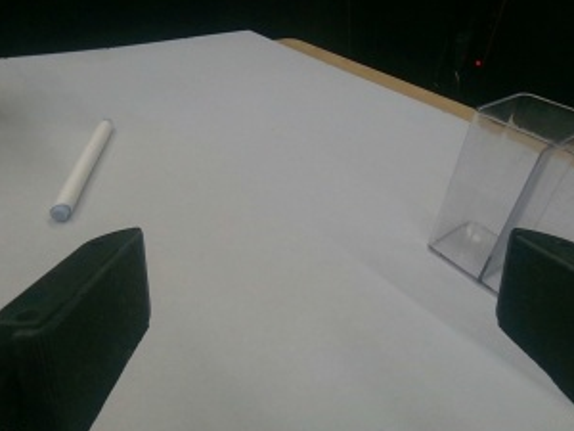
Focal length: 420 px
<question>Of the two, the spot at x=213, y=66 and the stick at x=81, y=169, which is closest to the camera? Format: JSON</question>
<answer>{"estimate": "stick at x=81, y=169"}</answer>
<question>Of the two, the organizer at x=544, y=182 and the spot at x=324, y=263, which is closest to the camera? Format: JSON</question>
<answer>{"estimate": "organizer at x=544, y=182"}</answer>
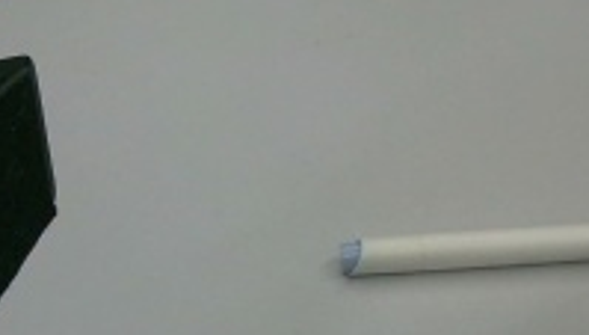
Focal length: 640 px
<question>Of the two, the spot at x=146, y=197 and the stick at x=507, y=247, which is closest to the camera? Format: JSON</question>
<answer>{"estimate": "stick at x=507, y=247"}</answer>
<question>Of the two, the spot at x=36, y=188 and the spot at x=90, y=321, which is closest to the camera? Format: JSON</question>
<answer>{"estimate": "spot at x=36, y=188"}</answer>
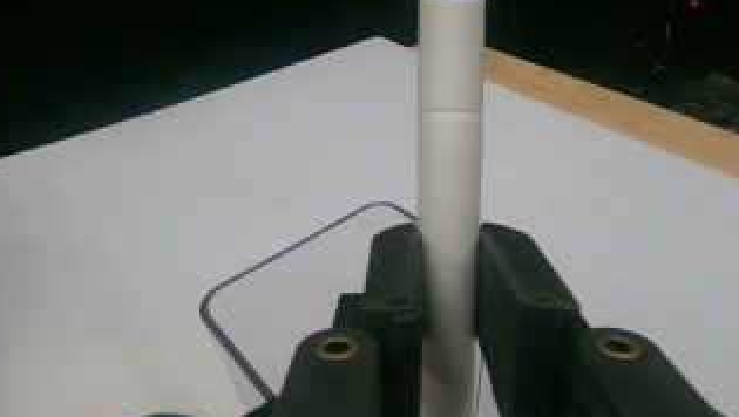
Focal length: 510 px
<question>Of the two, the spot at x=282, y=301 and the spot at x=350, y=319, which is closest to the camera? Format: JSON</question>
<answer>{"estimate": "spot at x=350, y=319"}</answer>
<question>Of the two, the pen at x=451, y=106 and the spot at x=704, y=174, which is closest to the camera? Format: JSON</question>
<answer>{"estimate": "pen at x=451, y=106"}</answer>
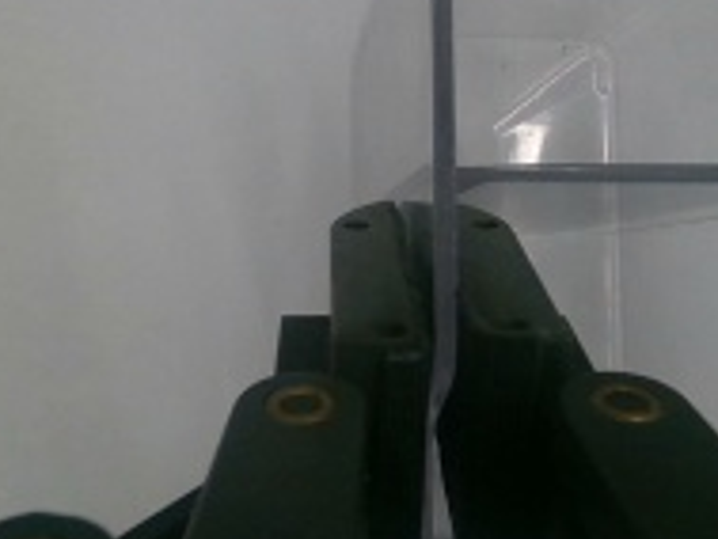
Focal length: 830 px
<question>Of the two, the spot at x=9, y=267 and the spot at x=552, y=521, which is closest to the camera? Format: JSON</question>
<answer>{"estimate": "spot at x=552, y=521"}</answer>
